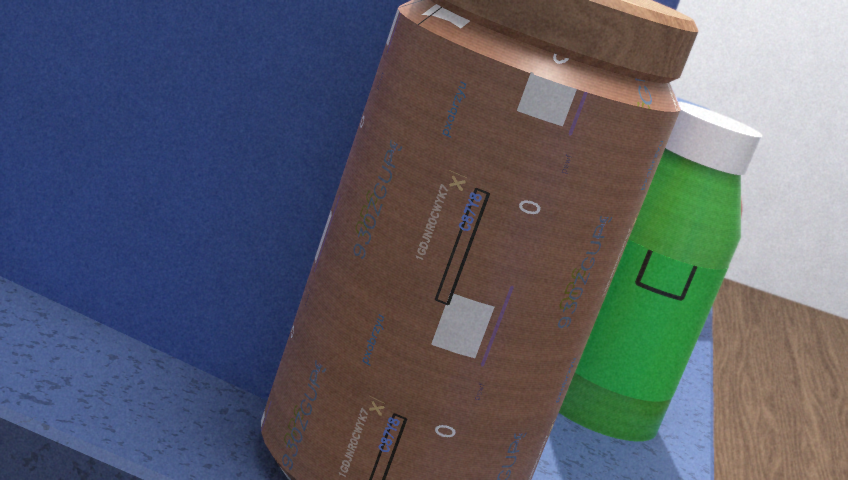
**What's the distance from my viewpoint to the spot at x=329, y=261? (in cm)**
30.4 centimeters.

**Between the spot at x=777, y=117 and the bottle at x=664, y=279, which is at greater depth?**
The spot at x=777, y=117.

**Estimate how far from the lens the spot at x=843, y=62 is. (in cm)**
324.6 centimeters.

